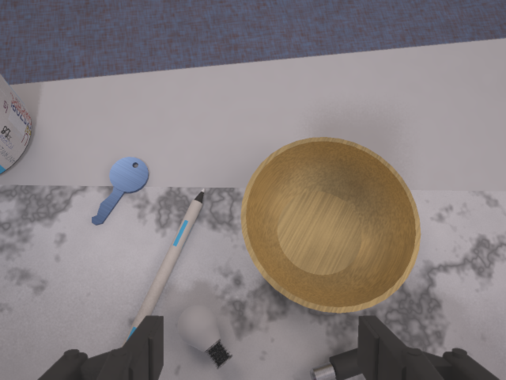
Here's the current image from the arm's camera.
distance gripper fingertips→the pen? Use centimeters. About 10.1 cm.
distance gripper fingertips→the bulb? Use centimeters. About 6.6 cm.
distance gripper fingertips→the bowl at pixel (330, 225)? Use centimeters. About 12.0 cm.
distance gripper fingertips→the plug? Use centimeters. About 8.6 cm.
